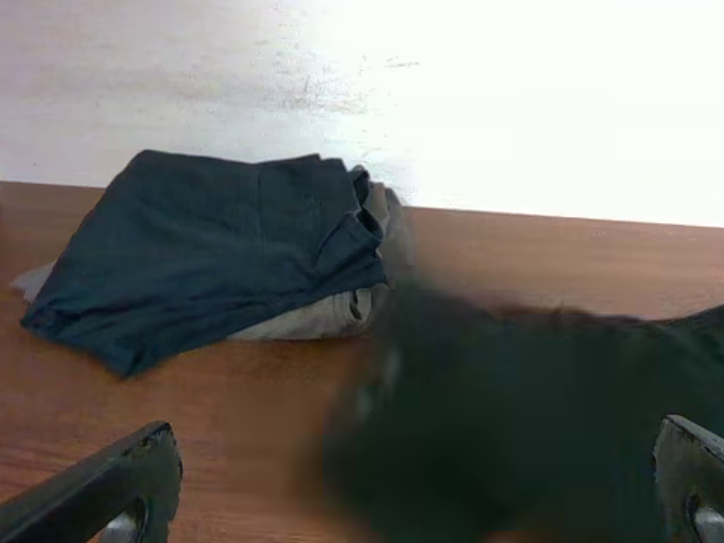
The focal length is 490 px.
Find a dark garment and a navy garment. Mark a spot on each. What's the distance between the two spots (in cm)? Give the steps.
Dark garment: pixel (495, 436), depth: about 30.9 cm
Navy garment: pixel (216, 242), depth: about 39.9 cm
Offset across the image: about 25.0 cm
Depth offset = 39.9 - 30.9 = 9.0 cm
Distance = sqrt(offset across the image^2 + depth offset^2) = sqrt(25.0^2 + 9.0^2) = 26.6 cm
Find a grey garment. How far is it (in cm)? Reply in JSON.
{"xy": [334, 317], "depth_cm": 36.9}
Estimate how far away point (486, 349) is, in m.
0.387
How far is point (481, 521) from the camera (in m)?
0.260
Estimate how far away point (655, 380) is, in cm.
36.0
